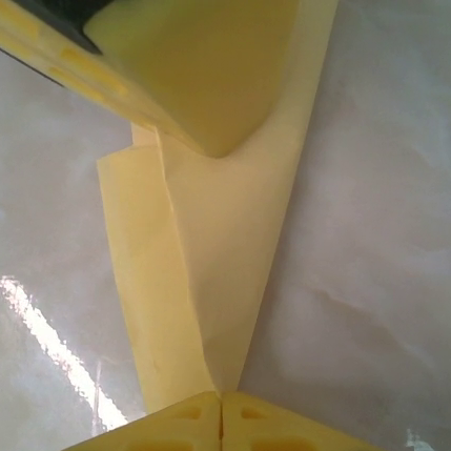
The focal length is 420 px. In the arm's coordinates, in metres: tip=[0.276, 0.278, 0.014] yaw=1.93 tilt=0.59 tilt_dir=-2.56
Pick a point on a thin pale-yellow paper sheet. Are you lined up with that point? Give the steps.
Thin pale-yellow paper sheet: at (193, 220)
Going straight down, the gripper lands at: (226, 408)
Gap right in the image: about -0.007 m
Gap up in the image: about 0.043 m
Image right, in the arm's axes = (cos(yaw), sin(yaw)) = (cos(1.93), sin(1.93)) = (-0.352, 0.936)
Image up, in the arm's axes = (-sin(yaw), cos(yaw)) = (-0.936, -0.352)
Move = gap right * image right + gap up * image up = -0.007 * (-0.352, 0.936) + 0.043 * (-0.936, -0.352) = (-0.038, -0.022) m
Goal = tip + move = (0.276, 0.278) + (-0.038, -0.022) = (0.238, 0.256) m
Length of the move = sqrt((-0.038)^2 + (-0.022)^2) = 0.044 m
Lined up (within 0.02 m)? 0.044 >= 0.02, so no
